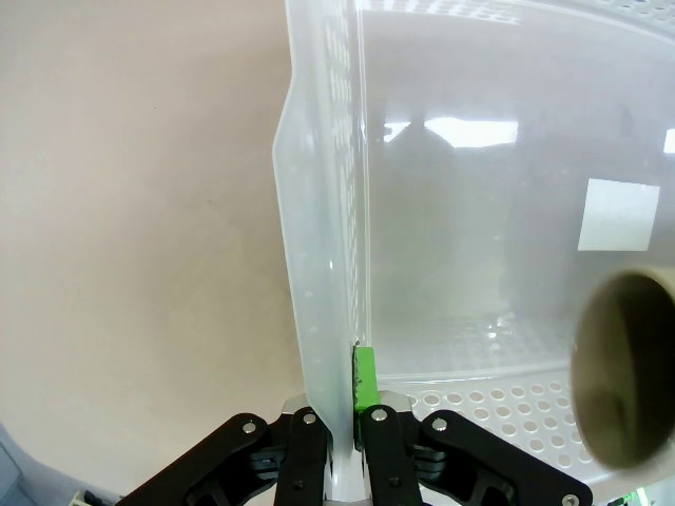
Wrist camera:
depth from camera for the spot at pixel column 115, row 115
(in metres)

Around 0.158 m.

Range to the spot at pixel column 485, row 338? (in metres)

Its depth is about 0.188 m.

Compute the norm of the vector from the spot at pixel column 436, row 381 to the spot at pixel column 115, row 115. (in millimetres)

Looks like 219 mm.

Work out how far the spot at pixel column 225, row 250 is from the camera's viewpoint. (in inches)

Depth: 7.2 in.

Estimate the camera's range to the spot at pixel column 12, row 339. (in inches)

About 9.4 in from the camera.

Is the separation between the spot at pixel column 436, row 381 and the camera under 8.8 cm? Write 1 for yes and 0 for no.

0

